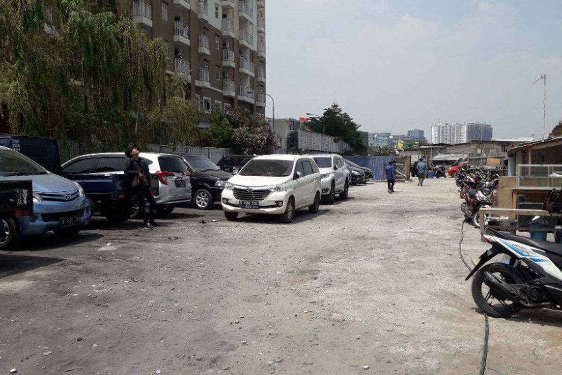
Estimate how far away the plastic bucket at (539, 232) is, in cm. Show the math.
Endpoints: (540, 221), (540, 240)
Real size ≈ 28.8 cm
Size in pixels = 240 - 221 = 19 px
Focal length ≈ 550 px
Depth = focal length · real size / size in pixels = 550 · 28.8 / 19 = 833.7 cm
